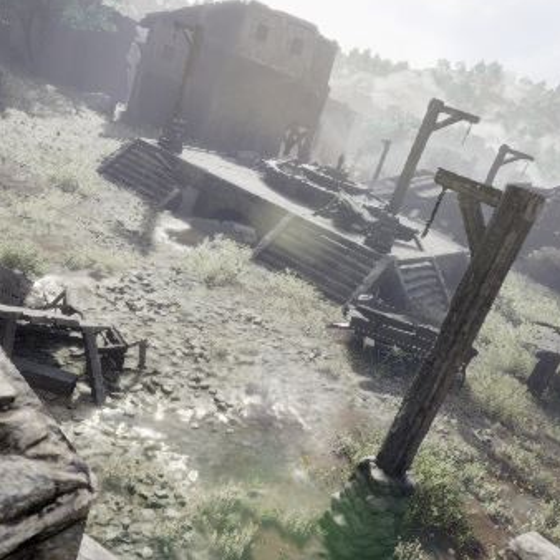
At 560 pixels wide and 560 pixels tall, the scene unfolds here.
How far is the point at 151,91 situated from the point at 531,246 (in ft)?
108

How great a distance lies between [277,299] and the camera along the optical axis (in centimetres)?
1438

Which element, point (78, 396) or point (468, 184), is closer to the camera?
point (468, 184)

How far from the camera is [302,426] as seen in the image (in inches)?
347

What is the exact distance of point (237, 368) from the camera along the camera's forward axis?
10.1m

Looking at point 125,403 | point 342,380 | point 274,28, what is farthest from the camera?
point 274,28

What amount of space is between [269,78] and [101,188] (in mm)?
20887

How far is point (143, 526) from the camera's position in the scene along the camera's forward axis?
5.97 meters

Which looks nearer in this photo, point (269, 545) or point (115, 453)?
point (269, 545)

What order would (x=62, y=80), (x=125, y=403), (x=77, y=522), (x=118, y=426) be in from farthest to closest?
(x=62, y=80) → (x=125, y=403) → (x=118, y=426) → (x=77, y=522)

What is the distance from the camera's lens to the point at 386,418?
10.2 m

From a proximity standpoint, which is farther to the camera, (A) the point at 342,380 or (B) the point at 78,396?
(A) the point at 342,380

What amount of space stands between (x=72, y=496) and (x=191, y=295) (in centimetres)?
1126

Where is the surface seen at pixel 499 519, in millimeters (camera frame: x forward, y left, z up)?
(8309, -3516, -3838)

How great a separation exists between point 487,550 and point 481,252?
4.73 meters

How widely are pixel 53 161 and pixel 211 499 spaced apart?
15.2 metres

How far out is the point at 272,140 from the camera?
3769cm

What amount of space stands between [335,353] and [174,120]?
13.4 m

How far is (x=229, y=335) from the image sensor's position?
11.3 meters

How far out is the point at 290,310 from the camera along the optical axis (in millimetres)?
13892

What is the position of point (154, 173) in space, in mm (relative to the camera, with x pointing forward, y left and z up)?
(20313, 4730, 4023)

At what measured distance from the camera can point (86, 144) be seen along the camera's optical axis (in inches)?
974

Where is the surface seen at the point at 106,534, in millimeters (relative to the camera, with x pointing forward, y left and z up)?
(5718, 1883, -2775)
